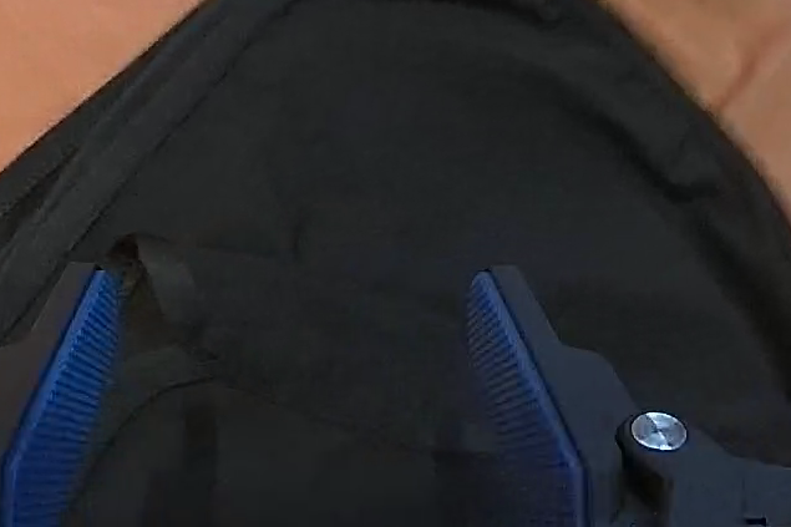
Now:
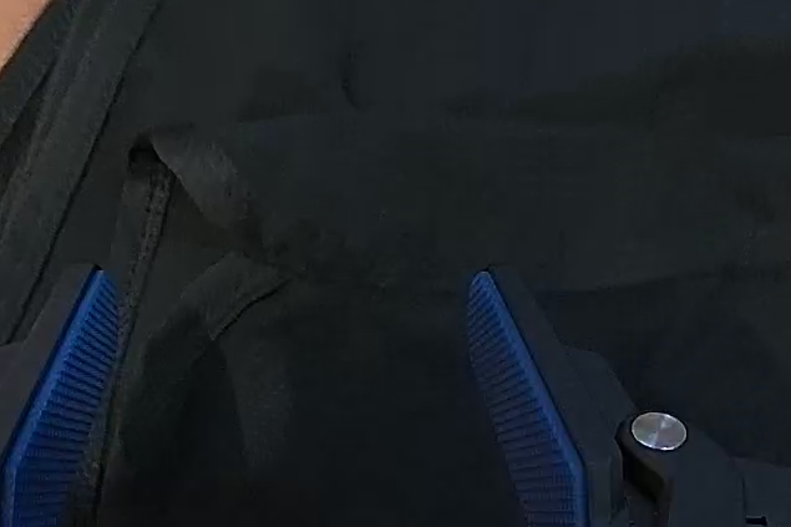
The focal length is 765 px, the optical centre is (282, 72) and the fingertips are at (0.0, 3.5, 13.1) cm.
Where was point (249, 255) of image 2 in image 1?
[187, 350]
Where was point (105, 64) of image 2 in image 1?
[109, 173]
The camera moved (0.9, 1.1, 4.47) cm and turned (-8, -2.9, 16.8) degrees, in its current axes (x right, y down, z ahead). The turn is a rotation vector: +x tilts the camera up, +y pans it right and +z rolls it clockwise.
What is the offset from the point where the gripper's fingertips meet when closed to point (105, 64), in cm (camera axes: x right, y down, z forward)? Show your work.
Match in image 1: (109, 173)
Lens distortion: small
With the camera's turn undone = (109, 173) rotated by (8, 2.9, -16.8) degrees = (171, 106)
Shift in x = 171 − 105 = 66 px
Pixels from centre = 171 − 282 = -111 px
Depth = (focal length × move right − pixels from centre × move ahead) ÷ shift = (765 × 0.9 − (-111) × 4.47) ÷ 66 = (688.5 − (-496.17)) ÷ 66 = 1184.67 ÷ 66 = 17.9 cm
Right of the camera = (x − centre x) × depth ÷ focal length = (105 − 282) × 17.9 ÷ 765 = -4.1 cm
Down from the camera = (y − centre y) × depth ÷ focal length = (64 − 72) × 17.9 ÷ 765 = -0.2 cm
Offset = (right, down, depth) − fingertips = (-4.1, -0.2, 17.9) − (0.0, 3.5, 13.1) = (-4.1, -3.7, 4.8) cm
Would closing now pinch that exact spot? no
